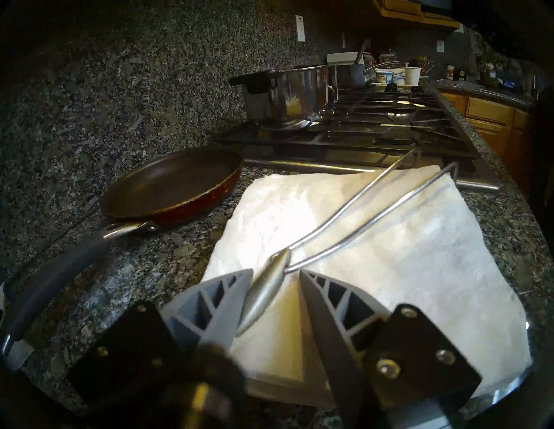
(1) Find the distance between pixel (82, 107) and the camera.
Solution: 0.266 m
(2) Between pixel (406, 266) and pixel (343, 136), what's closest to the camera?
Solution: pixel (406, 266)
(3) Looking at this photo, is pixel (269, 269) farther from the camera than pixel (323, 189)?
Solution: nope
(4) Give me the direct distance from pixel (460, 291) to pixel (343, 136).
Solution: 0.318 m
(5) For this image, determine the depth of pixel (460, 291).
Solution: 0.087 m
